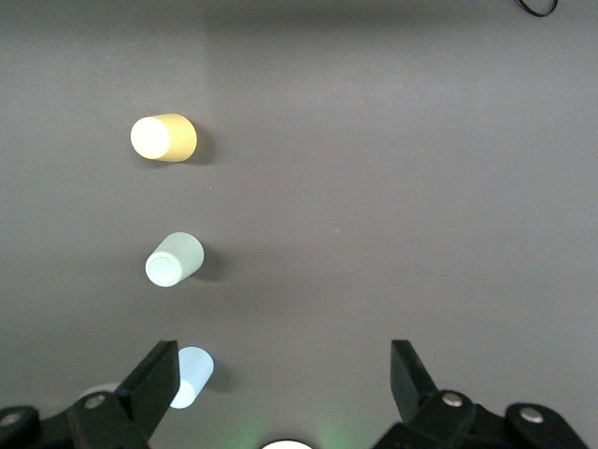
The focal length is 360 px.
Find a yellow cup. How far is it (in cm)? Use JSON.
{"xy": [164, 137], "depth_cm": 49.9}
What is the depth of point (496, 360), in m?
0.663
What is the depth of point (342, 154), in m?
0.580
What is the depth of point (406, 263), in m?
0.621
